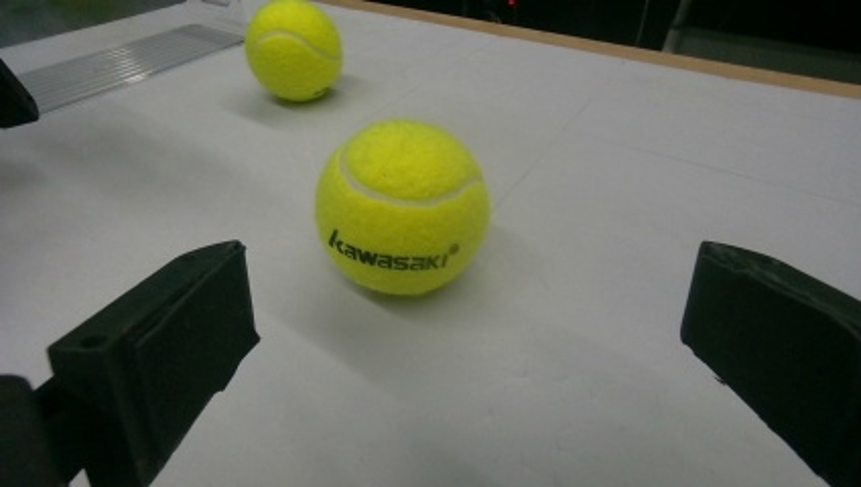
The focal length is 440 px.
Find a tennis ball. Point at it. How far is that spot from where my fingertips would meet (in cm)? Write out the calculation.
Where the fingertips would meet: pixel (464, 268), depth ≈ 11.2 cm
Tennis ball: pixel (403, 191), depth ≈ 14.4 cm
Ahead = object depth − fingertip depth = 14.4 − 11.2 = 3.2 cm
Right of the fingertips ≈ -1.8 cm
Down from the fingertips ≈ -2.3 cm
Straight-line distance = √(ahead² + right² + down²) = √(3.2² + (-1.8)² + (-2.3)²) = 4.3 cm
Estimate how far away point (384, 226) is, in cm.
14.5
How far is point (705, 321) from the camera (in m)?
0.085
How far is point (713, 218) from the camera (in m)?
0.219
